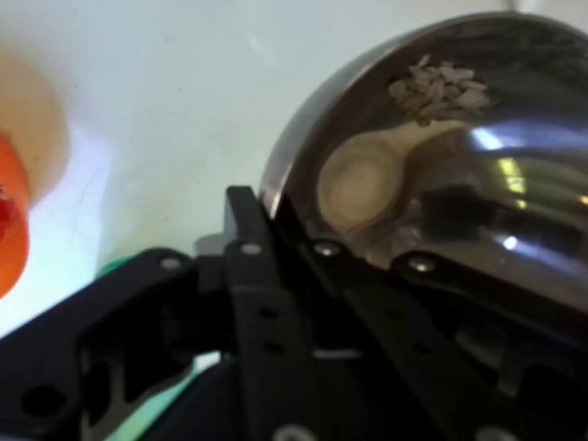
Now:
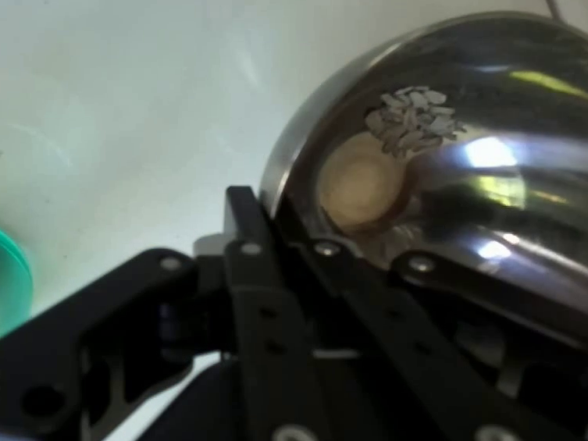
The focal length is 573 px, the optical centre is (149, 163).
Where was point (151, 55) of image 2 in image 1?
[258, 154]
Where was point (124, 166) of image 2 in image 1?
hidden
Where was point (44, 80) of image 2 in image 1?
[189, 175]
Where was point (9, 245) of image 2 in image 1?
hidden
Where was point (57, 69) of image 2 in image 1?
[196, 168]
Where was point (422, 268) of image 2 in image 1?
on the gripper
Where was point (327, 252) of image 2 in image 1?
on the gripper
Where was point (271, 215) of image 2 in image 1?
on the gripper
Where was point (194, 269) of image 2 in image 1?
on the gripper
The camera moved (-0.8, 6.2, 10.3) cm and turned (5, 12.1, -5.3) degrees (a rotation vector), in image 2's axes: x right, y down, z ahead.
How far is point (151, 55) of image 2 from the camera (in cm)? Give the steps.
Same point in image 1: (258, 154)
Lens distortion: small
Corrected for the turn = (258, 154) rotated by (-5, -12.1, 5.3) degrees = (134, 208)
Shift in y = 208 - 55 = 153 px
Pixels from centre = 208 - 163 = 45 px
Depth = (focal length · move down - pixels from centre · move ahead) / shift = (573 · 6.2 - 45 · 10.3) / 153 = (3552.6 - 463.5) / 153 = 3089.1 / 153 = 20.2 cm
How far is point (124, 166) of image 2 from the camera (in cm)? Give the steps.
Same point in image 1: hidden, so can't triangulate
Depth ≈ 21.7 cm
